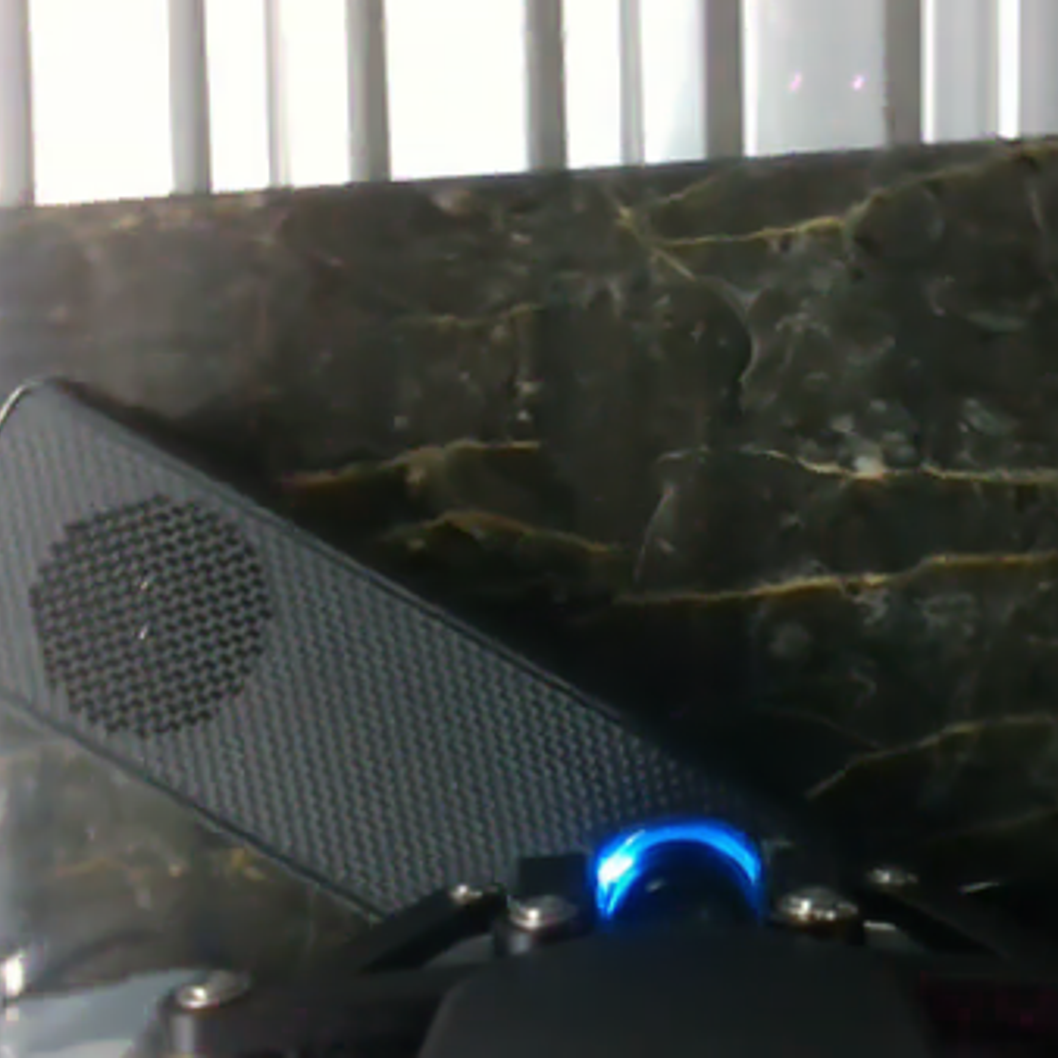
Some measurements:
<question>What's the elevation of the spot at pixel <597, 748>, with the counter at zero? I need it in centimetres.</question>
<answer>5.6 cm.</answer>
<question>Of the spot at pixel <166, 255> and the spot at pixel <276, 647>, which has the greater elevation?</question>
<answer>The spot at pixel <276, 647>.</answer>
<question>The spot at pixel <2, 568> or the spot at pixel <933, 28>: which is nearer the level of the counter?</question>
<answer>The spot at pixel <933, 28>.</answer>
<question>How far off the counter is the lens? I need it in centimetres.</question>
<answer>31.4 cm.</answer>
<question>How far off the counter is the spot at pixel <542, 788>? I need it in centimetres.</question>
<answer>5.7 cm.</answer>
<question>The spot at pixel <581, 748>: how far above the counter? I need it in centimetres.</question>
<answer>5.6 cm.</answer>
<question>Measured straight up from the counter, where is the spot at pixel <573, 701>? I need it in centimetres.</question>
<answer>5.6 cm.</answer>
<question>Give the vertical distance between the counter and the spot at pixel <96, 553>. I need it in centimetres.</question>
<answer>6.0 cm.</answer>
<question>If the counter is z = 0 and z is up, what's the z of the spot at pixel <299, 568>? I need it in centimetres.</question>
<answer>5.8 cm.</answer>
